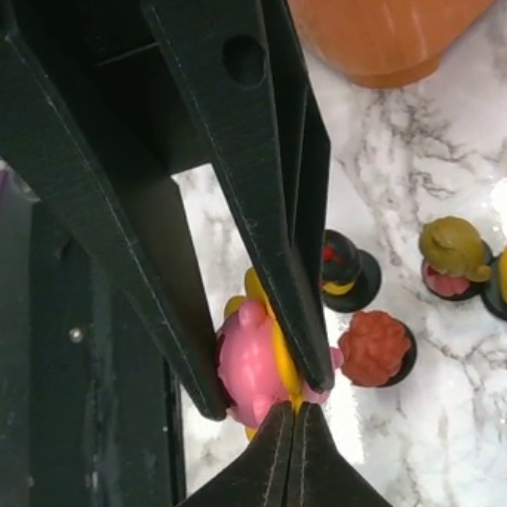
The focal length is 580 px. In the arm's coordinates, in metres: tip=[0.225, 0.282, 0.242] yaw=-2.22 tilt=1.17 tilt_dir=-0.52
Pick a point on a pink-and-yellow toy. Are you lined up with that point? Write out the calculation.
Pink-and-yellow toy: pixel (260, 374)
Where the gripper would land if lowered straight down: (424, 466)
Offset right in the image ≈ -0.008 m
Offset up in the image ≈ 0.010 m
Image right, in the arm's axes = (cos(yaw), sin(yaw)) = (cos(-2.22), sin(-2.22)) = (-0.605, -0.797)
Image up, in the arm's axes = (-sin(yaw), cos(yaw)) = (0.797, -0.605)
Move = offset right * image right + offset up * image up = -0.008 * (-0.605, -0.797) + 0.010 * (0.797, -0.605) = (0.013, 0.000) m
Goal = tip + move = (0.225, 0.282) + (0.013, 0.000) = (0.238, 0.282) m
Distance to move = sqrt(0.013^2 + 0.000^2) = 0.013 m
Lined up (within 0.02 m)? 0.013 < 0.02, so yes
